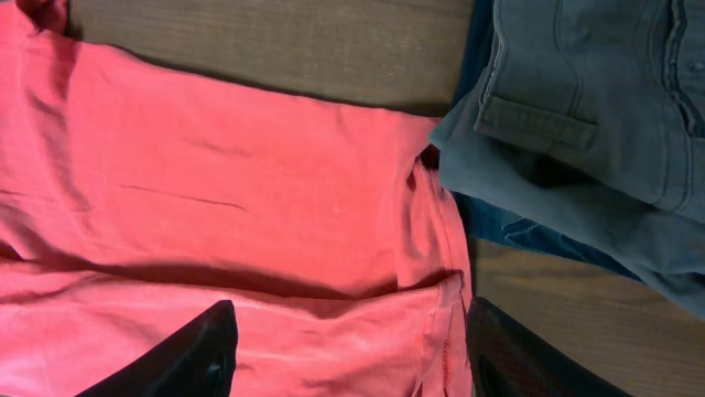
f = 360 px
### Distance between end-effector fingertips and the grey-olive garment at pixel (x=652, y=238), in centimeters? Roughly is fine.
About 16 cm from the grey-olive garment at pixel (x=652, y=238).

